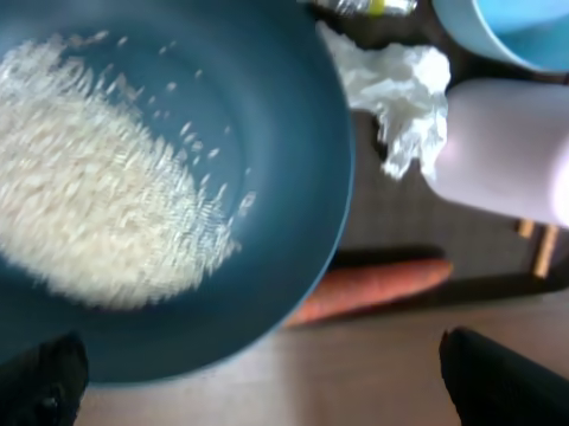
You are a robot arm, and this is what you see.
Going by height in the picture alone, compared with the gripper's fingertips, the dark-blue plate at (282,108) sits higher.
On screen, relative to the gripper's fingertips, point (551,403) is lower.
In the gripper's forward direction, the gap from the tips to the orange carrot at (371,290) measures 0.116 m.
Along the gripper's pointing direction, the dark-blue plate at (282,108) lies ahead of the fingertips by 0.123 m.
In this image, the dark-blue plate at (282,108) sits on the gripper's right.
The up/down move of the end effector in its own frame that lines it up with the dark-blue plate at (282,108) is 0.036 m up.
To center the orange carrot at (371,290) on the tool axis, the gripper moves 0.067 m right and 0.070 m down.
